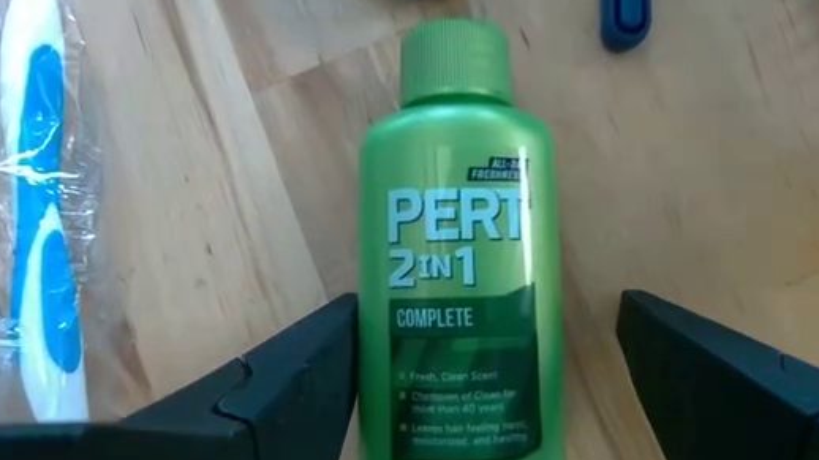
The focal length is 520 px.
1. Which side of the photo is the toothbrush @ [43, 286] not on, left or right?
Right.
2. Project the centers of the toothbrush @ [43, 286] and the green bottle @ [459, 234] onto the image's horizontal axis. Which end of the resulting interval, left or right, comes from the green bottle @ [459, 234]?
Right.
